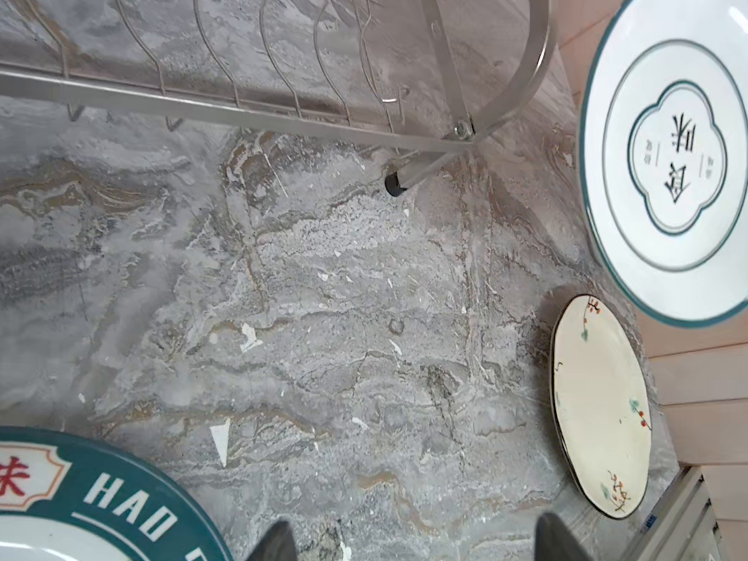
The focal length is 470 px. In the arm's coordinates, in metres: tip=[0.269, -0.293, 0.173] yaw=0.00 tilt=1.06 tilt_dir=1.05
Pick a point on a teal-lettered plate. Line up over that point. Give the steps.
Teal-lettered plate: pixel (5, 554)
Going straight down, the gripper lands at: (178, 517)
Offset right in the image: about -0.051 m
Offset up in the image: about -0.010 m
Image right, in the arm's axes = (cos(yaw), sin(yaw)) = (cos(0.00), sin(0.00)) = (1.000, 0.000)
Image up, in the arm's axes = (-sin(yaw), cos(yaw)) = (0.000, 1.000)
Move = offset right * image right + offset up * image up = -0.051 * (1.000, 0.000) + (-0.010) * (0.000, 1.000) = (-0.051, -0.010) m
New position = tip + move = (0.269, -0.293) + (-0.051, -0.010) = (0.218, -0.303) m
Distance to move = sqrt((-0.051)^2 + (-0.010)^2) = 0.052 m
Lined up to begin with (within 0.02 m)? 0.052 >= 0.02, so no
